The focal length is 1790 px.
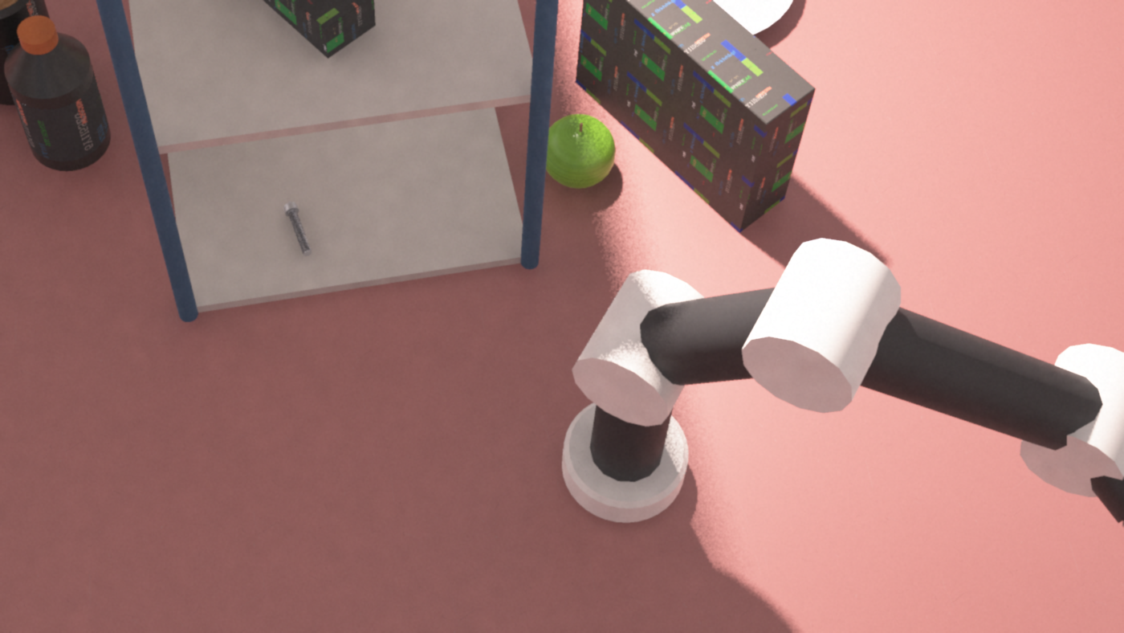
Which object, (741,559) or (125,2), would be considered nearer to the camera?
(741,559)

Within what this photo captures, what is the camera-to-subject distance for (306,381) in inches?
57.67

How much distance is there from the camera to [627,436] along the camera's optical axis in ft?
4.357

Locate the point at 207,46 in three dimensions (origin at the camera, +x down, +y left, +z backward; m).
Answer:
(-0.202, 0.265, -1.336)

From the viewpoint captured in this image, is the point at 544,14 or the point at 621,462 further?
the point at 621,462

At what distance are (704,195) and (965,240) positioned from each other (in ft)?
0.762

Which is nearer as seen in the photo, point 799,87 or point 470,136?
point 799,87

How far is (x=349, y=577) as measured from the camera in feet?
4.531

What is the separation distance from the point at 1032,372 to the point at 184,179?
29.22 inches

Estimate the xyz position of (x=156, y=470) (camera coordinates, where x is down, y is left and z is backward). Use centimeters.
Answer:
(12.2, 32.2, -141.8)

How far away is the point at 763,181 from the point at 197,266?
48.1 centimetres

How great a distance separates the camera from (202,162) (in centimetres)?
155.7

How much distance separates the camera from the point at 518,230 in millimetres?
1538

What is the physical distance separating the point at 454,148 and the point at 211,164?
0.211m

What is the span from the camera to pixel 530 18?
166.9 cm

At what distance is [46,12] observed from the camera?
1540mm

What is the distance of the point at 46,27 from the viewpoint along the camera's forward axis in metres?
1.447
